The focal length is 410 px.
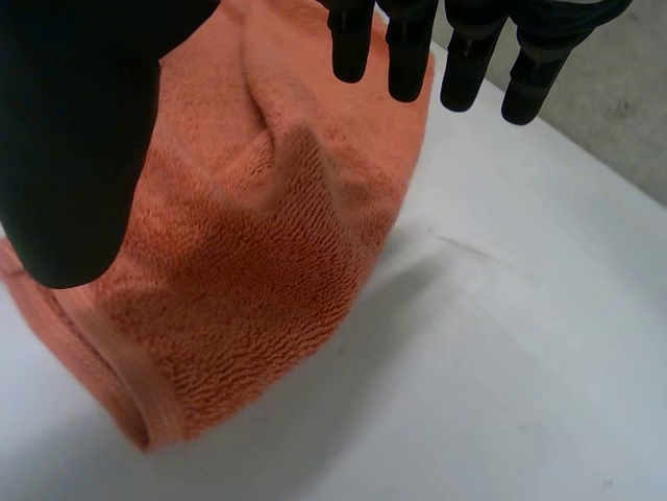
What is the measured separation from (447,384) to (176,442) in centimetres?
11.5

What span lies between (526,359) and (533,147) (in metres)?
0.376

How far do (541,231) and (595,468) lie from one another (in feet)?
0.651

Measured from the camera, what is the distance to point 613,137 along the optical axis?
612mm

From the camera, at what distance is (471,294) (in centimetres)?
23.6

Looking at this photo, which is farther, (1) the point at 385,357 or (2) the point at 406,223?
(2) the point at 406,223

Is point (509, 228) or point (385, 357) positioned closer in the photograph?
point (385, 357)

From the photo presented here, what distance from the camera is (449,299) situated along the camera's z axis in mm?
225

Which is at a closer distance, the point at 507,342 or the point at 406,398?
the point at 406,398

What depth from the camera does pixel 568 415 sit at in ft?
0.654

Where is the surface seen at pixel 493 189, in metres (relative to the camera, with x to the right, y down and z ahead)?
(0.142, -0.050, 0.355)

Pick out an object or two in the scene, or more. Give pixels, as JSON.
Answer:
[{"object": "towel", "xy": [260, 240]}]

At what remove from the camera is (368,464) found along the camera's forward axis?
0.144 metres

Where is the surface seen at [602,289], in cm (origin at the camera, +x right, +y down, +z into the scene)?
(20.7, 3.2, 30.9)

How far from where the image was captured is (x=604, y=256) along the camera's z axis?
0.357 meters

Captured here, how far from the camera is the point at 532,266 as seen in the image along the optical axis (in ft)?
0.946

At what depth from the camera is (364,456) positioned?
14.5 centimetres

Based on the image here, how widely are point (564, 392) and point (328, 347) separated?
132 millimetres
